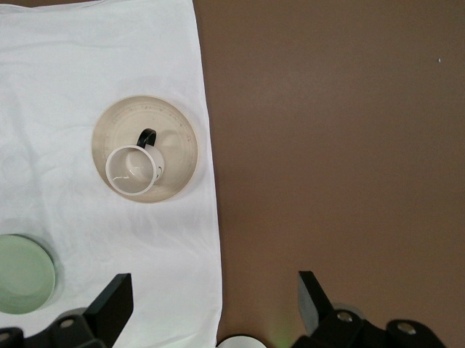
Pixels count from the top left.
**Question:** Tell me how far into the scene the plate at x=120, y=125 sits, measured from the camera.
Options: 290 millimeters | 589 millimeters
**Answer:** 589 millimeters

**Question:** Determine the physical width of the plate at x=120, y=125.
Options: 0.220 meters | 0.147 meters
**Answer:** 0.220 meters

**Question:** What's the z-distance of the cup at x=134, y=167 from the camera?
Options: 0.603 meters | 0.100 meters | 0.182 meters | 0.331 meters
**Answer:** 0.603 meters

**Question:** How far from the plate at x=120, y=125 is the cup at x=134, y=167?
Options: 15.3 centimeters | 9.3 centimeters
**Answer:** 9.3 centimeters

